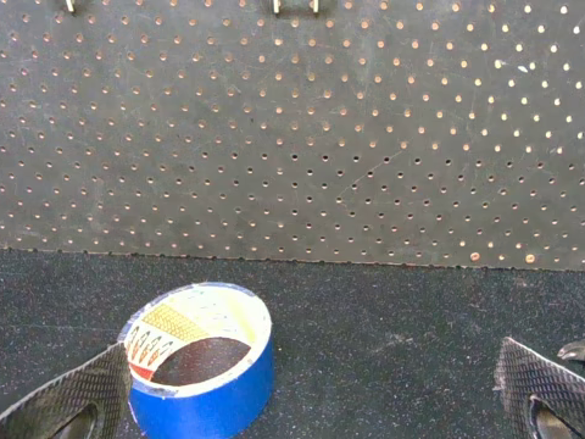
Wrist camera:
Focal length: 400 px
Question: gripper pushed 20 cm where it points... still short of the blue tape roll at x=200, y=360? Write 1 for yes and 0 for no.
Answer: 0

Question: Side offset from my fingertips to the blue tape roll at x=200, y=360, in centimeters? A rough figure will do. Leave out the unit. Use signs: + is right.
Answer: -8

